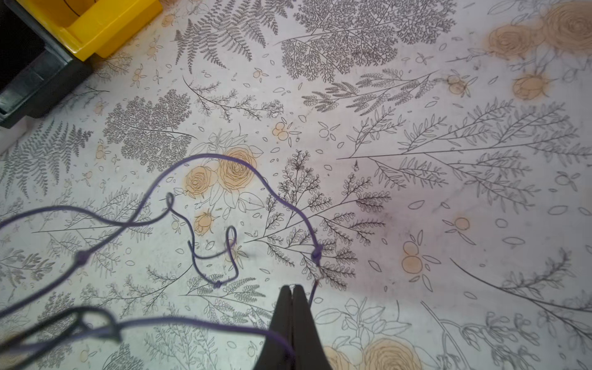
Q1. How far off is the spot at column 154, row 351 from whoever took this picture? Give it in cm.
A1. 17.3

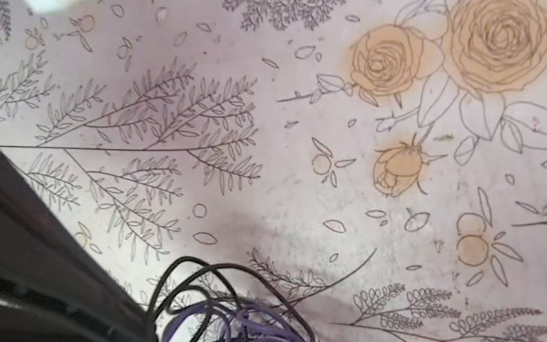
Q2. How far off is the spot at column 297, row 169 from whoever took this picture? Give it in cm.
A2. 18.6

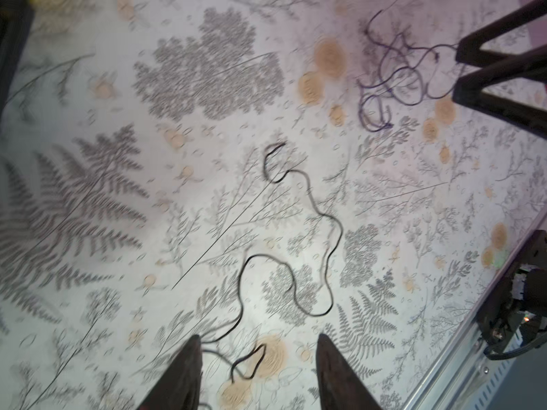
Q3. How far off is the spot at column 385, row 293 from whoever took this picture? Give it in cm.
A3. 27.5

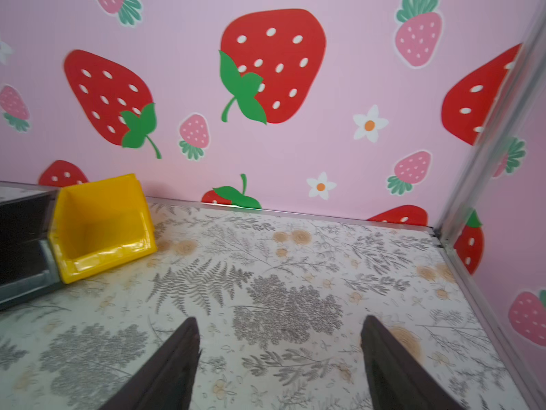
Q4. How far off is the spot at column 37, row 384 from whoever took this picture? Give it in cm.
A4. 26.8

